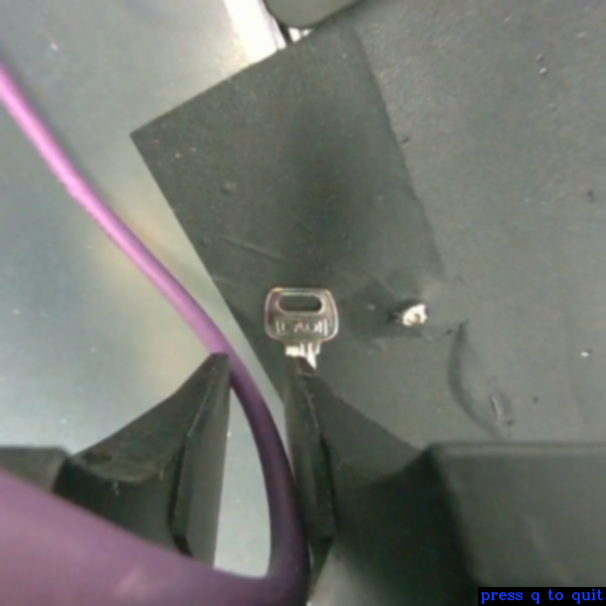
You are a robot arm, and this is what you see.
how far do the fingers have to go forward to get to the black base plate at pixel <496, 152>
Roughly 4.3 cm ahead of the tips.
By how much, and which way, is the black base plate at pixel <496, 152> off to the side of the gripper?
7.0 cm to the right, roughly.
